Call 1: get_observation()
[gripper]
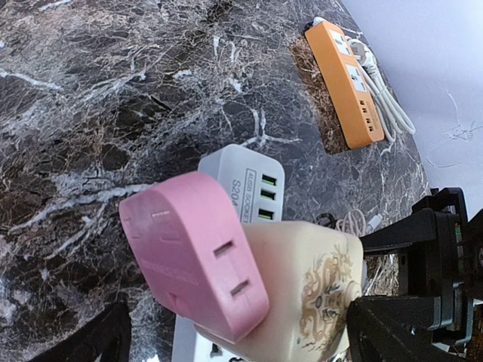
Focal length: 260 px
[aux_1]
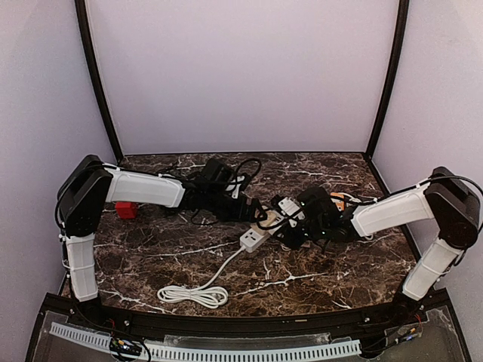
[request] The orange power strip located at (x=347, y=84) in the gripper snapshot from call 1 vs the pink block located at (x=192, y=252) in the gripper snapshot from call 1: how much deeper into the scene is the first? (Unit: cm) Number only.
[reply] 19.1
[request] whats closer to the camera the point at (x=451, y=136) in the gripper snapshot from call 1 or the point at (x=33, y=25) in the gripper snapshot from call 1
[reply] point at (x=33, y=25) in the gripper snapshot from call 1
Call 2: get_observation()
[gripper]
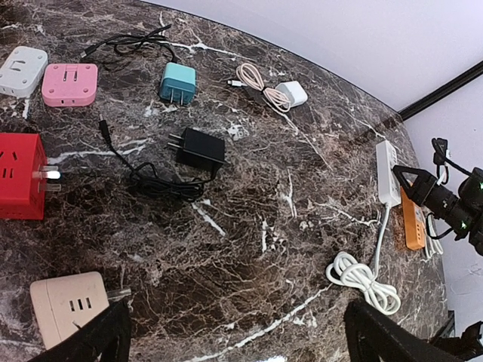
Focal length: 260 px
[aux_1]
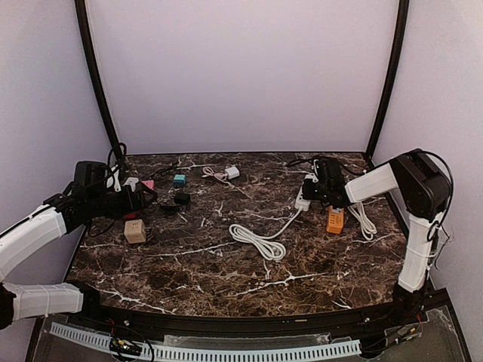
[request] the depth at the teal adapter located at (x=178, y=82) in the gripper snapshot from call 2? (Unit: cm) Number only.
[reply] 29.2
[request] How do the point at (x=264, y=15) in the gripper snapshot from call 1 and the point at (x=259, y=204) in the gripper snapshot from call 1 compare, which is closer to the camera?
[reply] point at (x=259, y=204) in the gripper snapshot from call 1
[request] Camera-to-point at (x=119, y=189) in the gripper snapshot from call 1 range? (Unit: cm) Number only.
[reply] 13.9
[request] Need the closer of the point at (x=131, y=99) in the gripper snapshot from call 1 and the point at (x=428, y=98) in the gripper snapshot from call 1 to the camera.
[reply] point at (x=131, y=99) in the gripper snapshot from call 1
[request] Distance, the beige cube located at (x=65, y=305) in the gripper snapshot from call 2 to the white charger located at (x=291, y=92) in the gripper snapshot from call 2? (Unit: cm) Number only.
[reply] 40.4
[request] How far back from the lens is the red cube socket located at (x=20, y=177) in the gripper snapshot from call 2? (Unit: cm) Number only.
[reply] 14.7
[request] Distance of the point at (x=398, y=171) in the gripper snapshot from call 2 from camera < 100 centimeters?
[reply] yep
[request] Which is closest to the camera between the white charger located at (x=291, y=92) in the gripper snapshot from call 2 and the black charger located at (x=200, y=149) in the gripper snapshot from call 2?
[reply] black charger
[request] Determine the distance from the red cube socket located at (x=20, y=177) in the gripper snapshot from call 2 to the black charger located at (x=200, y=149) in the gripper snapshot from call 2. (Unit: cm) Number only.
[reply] 17.9
